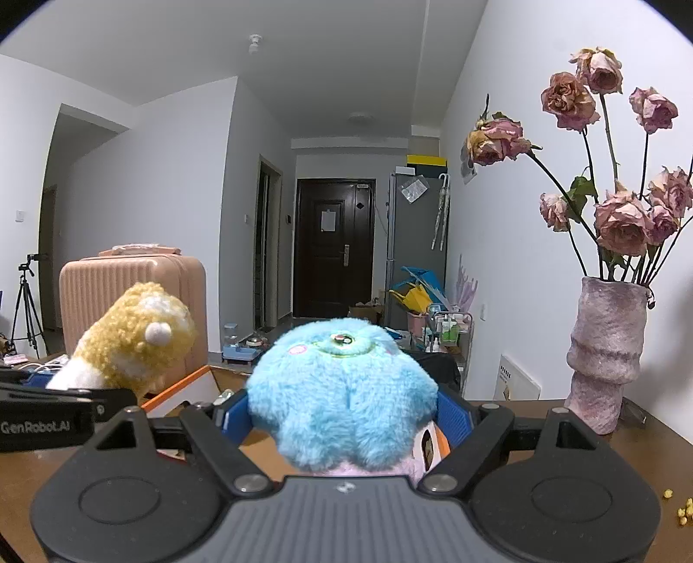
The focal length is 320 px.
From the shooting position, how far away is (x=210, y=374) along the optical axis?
457mm

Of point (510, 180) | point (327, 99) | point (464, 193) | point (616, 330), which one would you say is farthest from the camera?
point (327, 99)

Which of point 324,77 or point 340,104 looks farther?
point 340,104

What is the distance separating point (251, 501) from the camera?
0.049 m

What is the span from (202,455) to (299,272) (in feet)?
16.015

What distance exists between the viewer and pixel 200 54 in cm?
184.7

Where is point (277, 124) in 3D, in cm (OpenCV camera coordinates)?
(-89.7, -240.7, 357.1)

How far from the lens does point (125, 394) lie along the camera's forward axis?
0.485 ft

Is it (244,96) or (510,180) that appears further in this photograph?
(244,96)

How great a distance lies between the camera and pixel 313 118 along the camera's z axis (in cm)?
353.7

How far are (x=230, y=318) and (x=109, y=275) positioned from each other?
2.644 meters

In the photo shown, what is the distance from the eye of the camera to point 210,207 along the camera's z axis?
2.559m

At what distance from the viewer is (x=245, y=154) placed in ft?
9.400

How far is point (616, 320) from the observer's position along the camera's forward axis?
339mm

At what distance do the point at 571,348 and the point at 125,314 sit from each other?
56.0cm

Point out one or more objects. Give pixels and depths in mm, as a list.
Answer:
- fluffy blue plush toy (341, 386): 122 mm
- vase (607, 355): 352 mm

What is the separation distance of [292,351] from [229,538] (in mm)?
98

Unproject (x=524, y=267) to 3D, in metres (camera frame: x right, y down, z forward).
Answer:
(0.729, -0.186, 1.180)
